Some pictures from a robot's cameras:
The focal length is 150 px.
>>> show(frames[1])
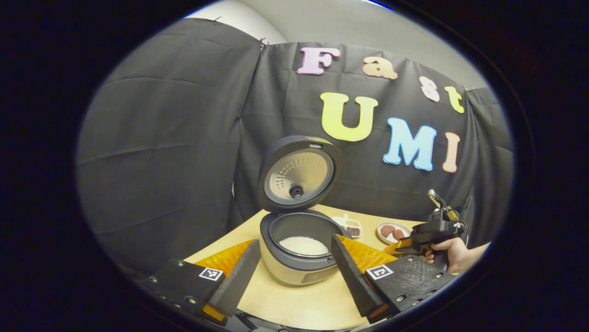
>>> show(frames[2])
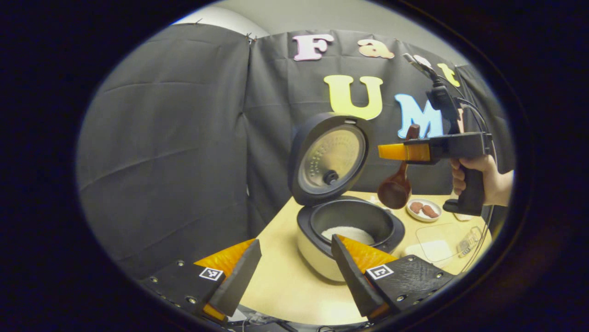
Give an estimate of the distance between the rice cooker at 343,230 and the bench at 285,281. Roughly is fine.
My estimate is 25 centimeters.
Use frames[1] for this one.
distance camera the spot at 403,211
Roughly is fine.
Somewhere near 77 centimeters.
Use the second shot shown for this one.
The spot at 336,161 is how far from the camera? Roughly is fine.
38 centimeters, roughly.
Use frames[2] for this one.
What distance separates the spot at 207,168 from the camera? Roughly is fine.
Somewhere near 68 centimeters.
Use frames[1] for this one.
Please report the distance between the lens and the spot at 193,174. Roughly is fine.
Somewhere near 70 centimeters.
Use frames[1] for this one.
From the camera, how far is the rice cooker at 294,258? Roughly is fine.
The depth is 28 centimeters.
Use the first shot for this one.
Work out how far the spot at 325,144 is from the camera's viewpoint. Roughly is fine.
36 centimeters, roughly.
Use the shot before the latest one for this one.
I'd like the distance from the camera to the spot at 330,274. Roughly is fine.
It's 28 centimeters away.
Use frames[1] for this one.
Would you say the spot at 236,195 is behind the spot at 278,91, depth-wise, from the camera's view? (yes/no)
yes
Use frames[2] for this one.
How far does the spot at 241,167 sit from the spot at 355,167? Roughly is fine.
Around 70 centimeters, point to point.
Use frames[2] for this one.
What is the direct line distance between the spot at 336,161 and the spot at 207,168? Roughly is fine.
Best guess: 65 centimeters.
